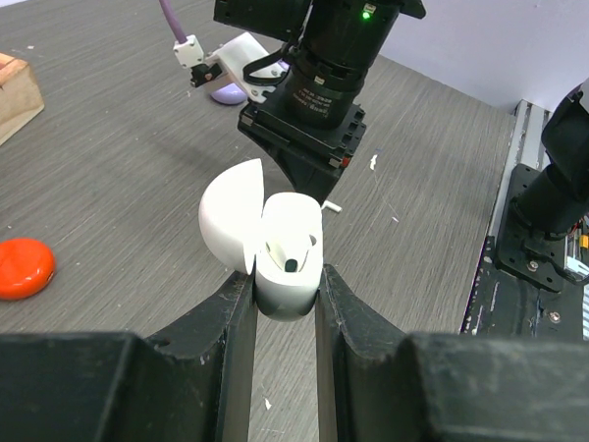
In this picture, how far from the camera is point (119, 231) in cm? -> ~33.5 centimetres
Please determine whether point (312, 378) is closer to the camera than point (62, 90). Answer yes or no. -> yes
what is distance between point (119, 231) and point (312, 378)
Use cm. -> ~20.7 centimetres
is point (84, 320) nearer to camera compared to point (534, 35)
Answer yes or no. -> yes
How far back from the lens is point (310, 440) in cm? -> ~26.0 centimetres
